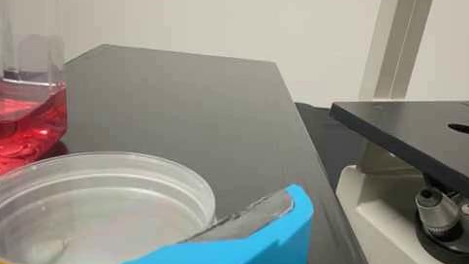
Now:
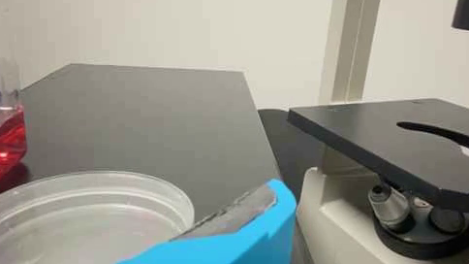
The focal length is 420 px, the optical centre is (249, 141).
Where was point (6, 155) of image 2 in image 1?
[47, 133]
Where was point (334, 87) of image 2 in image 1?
[378, 84]
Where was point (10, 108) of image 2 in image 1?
[54, 84]
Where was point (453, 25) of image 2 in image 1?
out of view
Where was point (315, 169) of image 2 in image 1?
[353, 167]
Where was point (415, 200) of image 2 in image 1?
[463, 207]
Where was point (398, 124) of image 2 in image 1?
[450, 126]
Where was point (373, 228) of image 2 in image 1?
[414, 233]
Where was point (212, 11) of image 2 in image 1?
[244, 1]
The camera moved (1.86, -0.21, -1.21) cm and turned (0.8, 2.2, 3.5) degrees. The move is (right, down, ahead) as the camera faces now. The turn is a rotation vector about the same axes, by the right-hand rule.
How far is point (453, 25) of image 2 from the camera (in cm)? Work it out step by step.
Same point in image 1: out of view, so can't triangulate
Depth by eye ≈ 29.4 cm
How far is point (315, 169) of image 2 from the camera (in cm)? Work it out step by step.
Same point in image 1: (353, 167)
Lens distortion: small
With the camera's turn undone = (353, 167) rotated by (-0.8, -2.2, -3.5) degrees = (338, 167)
Disparity in x = 338 - 315 = 23 px
Pixels from centre = 338 - 249 = 89 px
Depth = (focal length · move right - pixels from centre · move ahead) / disparity = (420 · 1.86 - 89 · (-1.21)) / 23 = (781.2 - (-107.69)) / 23 = 888.89 / 23 = 38.6 cm
